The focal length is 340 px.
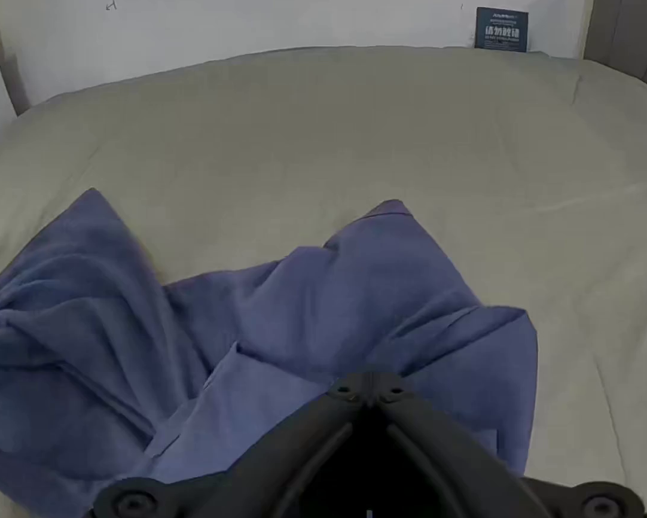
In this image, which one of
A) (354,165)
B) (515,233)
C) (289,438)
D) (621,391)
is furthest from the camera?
(354,165)

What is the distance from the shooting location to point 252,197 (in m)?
0.349

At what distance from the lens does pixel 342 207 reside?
1.055ft

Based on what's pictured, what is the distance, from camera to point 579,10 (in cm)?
65.2

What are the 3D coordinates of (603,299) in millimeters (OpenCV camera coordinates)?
(223, 41, 211)

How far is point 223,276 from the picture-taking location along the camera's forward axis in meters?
0.241

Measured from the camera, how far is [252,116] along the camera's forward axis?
0.498 metres

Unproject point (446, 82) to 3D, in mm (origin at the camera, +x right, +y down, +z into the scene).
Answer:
(222, -325, 539)

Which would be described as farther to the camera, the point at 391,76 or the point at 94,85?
the point at 94,85

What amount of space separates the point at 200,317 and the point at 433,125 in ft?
1.222

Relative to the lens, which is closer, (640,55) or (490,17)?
(640,55)

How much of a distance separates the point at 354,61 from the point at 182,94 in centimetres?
40.4

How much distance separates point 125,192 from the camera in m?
0.387

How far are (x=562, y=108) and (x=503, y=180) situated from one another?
0.279m

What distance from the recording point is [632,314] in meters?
0.196

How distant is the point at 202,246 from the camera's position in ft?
1.007

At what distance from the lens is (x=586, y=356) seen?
0.189 metres

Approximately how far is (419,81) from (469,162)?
30.1 centimetres

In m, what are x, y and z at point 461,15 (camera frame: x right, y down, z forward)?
(0.389, -0.720, 0.770)

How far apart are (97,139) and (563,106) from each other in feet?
2.790

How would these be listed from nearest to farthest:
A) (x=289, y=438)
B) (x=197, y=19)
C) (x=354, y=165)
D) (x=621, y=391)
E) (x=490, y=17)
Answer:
(x=289, y=438)
(x=621, y=391)
(x=354, y=165)
(x=490, y=17)
(x=197, y=19)

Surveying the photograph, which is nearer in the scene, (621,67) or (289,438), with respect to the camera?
(289,438)

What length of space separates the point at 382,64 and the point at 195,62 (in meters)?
0.669
